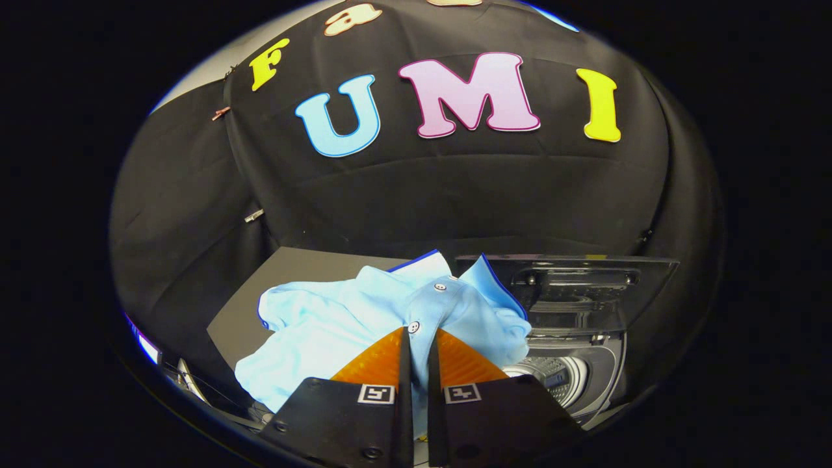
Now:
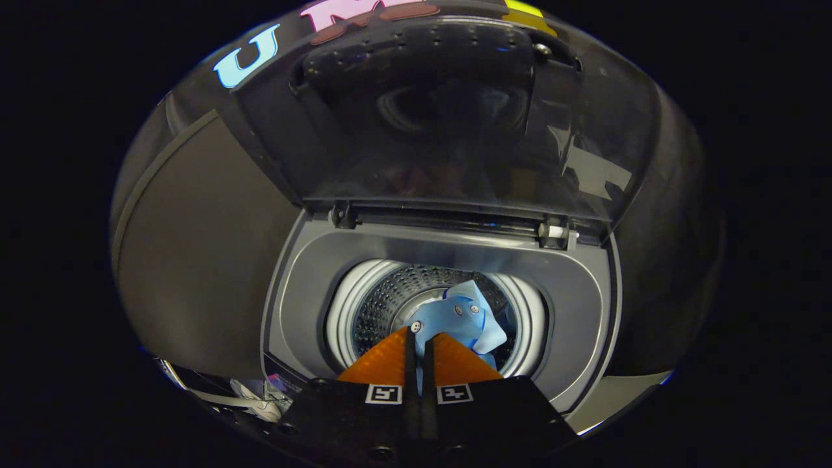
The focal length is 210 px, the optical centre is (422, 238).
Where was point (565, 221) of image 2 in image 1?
[605, 333]
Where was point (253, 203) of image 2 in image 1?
hidden
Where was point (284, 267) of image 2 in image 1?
hidden
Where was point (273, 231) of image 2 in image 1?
hidden
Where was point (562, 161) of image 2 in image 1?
[618, 315]
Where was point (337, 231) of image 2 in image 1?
hidden
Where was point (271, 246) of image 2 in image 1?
hidden
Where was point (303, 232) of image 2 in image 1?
hidden
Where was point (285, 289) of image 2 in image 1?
hidden
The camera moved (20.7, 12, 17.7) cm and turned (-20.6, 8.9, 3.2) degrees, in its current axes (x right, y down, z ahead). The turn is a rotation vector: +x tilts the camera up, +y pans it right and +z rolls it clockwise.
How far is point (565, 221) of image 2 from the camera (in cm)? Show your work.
In image 1: (605, 333)
Lens distortion: too large to triangulate
Estimated depth ~ 19.1 cm
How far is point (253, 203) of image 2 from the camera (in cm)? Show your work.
In image 1: hidden, so can't triangulate
Estimated depth ~ 19.8 cm
